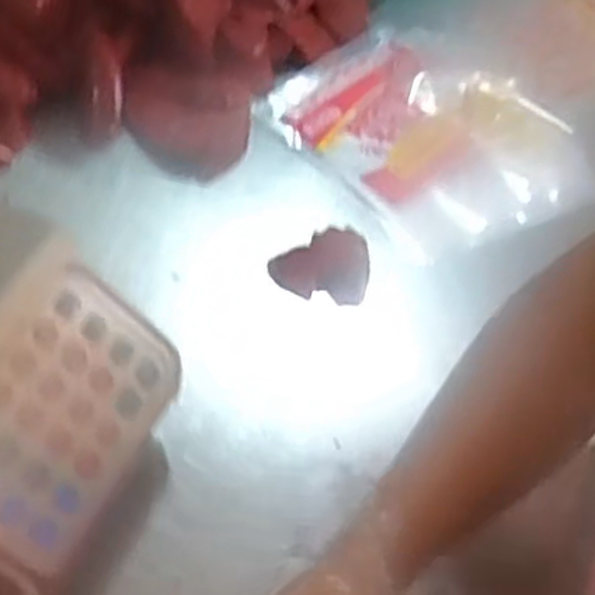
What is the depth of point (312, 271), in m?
0.576
